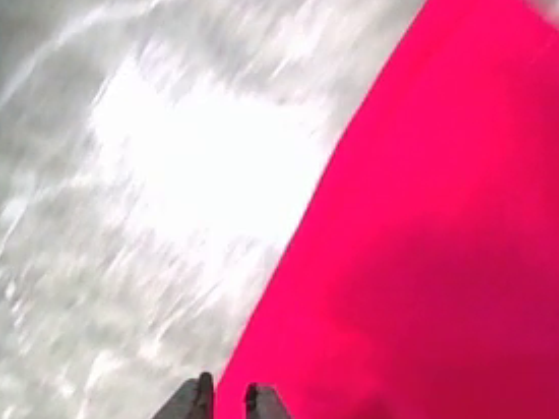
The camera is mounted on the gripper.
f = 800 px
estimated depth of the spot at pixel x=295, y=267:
18.9 cm.
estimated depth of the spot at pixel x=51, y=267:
20.6 cm.
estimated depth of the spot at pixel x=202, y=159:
18.9 cm.
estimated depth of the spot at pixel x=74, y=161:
19.7 cm.
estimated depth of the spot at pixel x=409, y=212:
17.7 cm.
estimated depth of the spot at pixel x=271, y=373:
19.7 cm.
